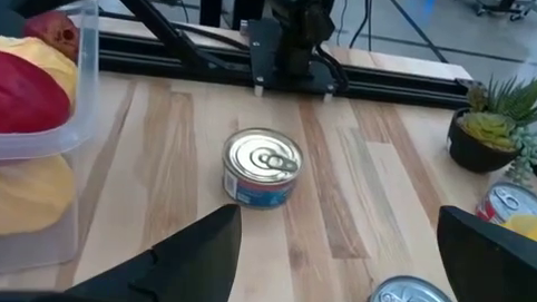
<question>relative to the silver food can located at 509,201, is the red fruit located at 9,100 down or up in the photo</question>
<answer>up</answer>
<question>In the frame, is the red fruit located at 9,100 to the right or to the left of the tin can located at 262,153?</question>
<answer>left</answer>
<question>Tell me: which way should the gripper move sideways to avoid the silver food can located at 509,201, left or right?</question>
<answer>left</answer>
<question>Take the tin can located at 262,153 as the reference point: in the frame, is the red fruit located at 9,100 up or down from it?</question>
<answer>up</answer>
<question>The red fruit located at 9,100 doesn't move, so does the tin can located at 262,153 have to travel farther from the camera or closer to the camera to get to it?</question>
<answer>closer</answer>
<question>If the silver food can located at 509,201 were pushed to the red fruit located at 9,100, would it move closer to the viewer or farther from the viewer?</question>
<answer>closer</answer>
